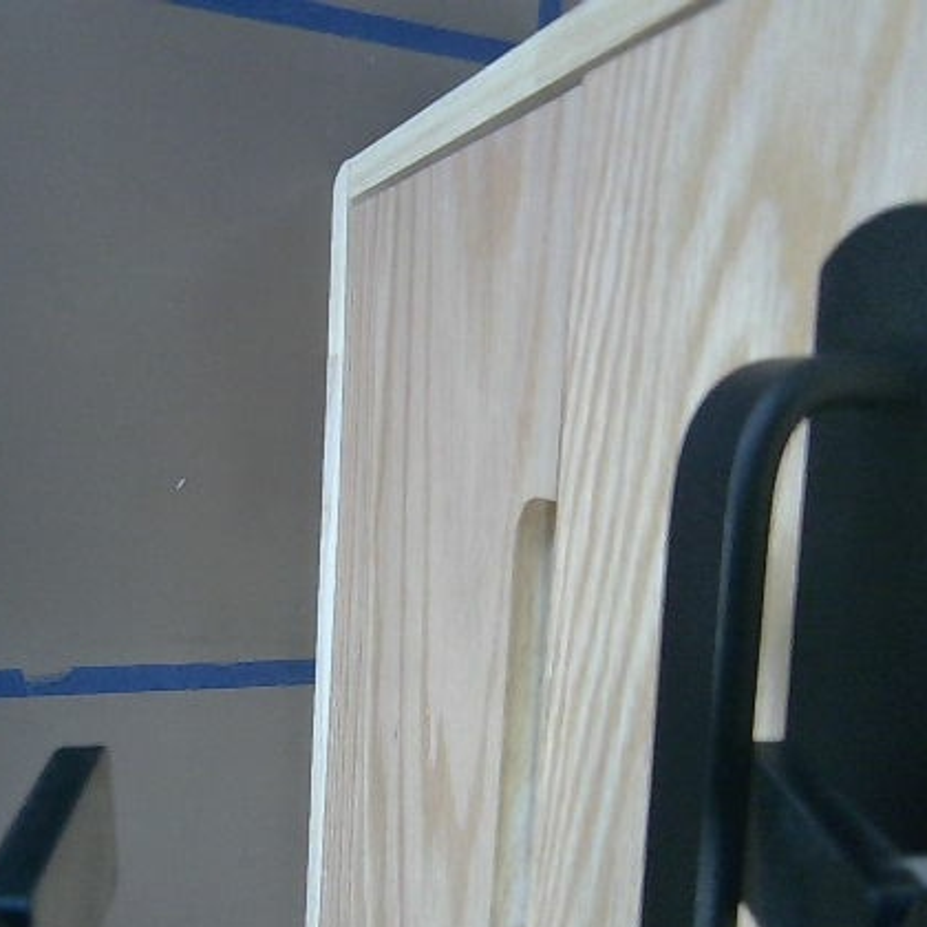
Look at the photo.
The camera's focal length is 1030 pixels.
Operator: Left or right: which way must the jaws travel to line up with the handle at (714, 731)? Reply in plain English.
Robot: The side of the gripper that the handle at (714, 731) is on is the right.
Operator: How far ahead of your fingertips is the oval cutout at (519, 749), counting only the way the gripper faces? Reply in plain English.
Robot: Looking down the gripper's axis, the fingertips are behind the oval cutout at (519, 749) by 8.1 cm.
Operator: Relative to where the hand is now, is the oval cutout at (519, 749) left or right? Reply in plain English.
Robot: In this image, the oval cutout at (519, 749) sits on the gripper's right.
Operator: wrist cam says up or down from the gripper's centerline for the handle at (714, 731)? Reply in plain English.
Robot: To point straight at the handle at (714, 731), the robot's hand shifts in its camera picture up.
